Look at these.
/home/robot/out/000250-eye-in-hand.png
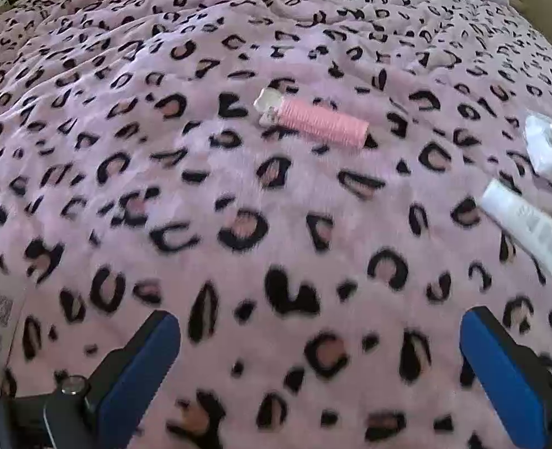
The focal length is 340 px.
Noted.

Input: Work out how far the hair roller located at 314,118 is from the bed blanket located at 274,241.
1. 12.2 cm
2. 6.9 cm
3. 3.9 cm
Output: 1
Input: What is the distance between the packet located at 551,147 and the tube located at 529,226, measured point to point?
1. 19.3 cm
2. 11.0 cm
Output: 2
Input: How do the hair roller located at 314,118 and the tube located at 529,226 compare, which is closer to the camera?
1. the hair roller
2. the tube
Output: 2
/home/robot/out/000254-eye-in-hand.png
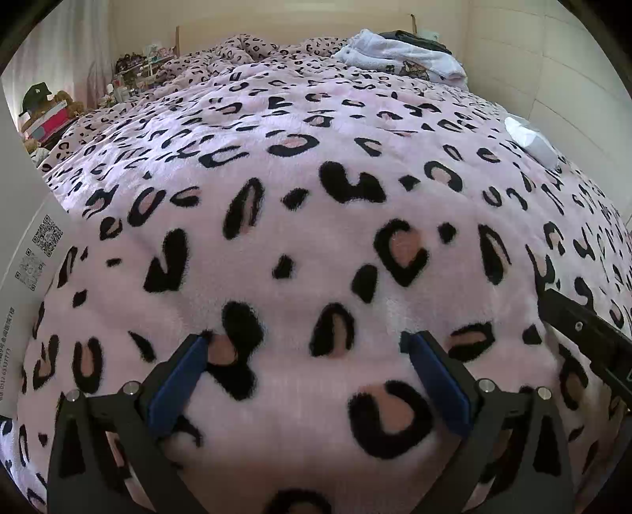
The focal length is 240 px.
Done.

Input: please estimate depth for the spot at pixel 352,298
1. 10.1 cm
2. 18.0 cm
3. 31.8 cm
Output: 1
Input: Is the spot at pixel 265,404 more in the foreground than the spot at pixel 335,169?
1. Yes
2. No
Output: 1
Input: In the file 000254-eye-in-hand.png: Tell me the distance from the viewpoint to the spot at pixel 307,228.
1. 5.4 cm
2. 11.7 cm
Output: 2
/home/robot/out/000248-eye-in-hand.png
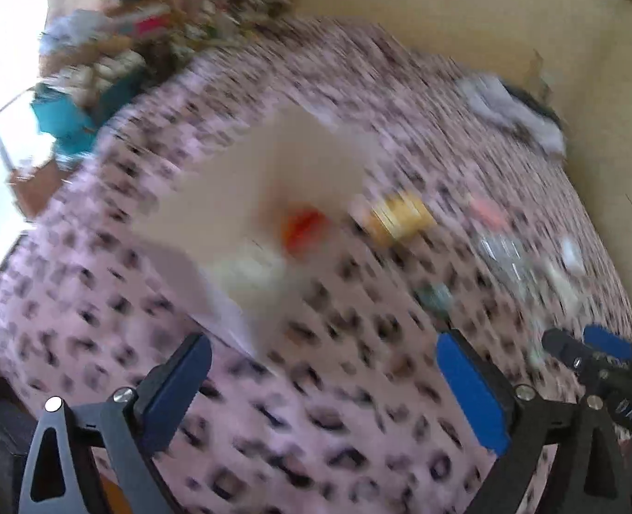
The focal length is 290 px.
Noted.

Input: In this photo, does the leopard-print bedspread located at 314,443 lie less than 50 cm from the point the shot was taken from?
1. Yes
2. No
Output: 1
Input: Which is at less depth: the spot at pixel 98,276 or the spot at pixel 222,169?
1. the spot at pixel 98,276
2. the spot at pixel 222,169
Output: 2
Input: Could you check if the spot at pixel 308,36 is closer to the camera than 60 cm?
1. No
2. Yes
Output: 1
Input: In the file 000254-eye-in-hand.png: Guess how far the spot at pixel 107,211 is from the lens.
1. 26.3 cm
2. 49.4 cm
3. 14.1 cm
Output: 3
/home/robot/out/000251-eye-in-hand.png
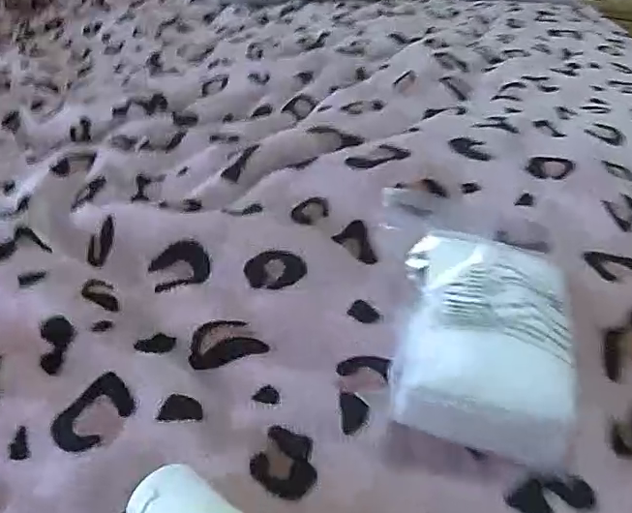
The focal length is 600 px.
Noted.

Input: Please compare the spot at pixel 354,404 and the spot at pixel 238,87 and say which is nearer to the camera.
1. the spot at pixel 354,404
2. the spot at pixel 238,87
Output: 1
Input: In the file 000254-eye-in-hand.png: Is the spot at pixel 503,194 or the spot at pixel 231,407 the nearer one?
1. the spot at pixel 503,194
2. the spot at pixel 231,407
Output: 2
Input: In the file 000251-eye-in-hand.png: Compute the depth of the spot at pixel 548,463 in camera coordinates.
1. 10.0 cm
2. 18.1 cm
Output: 2
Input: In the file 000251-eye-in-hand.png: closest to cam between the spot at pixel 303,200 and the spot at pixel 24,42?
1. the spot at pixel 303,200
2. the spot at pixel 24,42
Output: 1
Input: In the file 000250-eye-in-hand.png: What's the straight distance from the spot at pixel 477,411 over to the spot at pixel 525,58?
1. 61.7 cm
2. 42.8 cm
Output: 1
